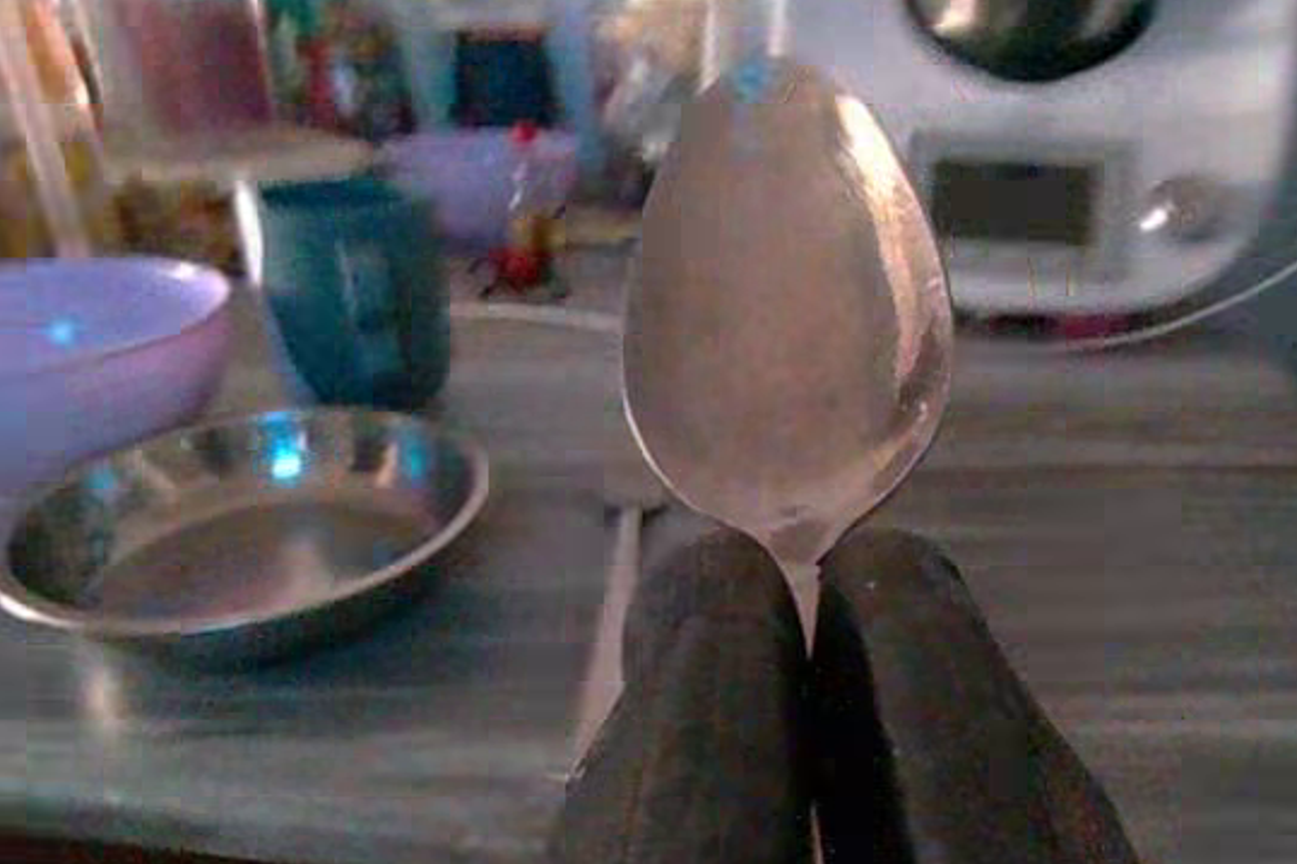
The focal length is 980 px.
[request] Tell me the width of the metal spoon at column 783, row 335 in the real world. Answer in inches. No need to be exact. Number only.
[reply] 2
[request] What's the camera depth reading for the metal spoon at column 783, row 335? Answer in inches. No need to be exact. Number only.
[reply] 5
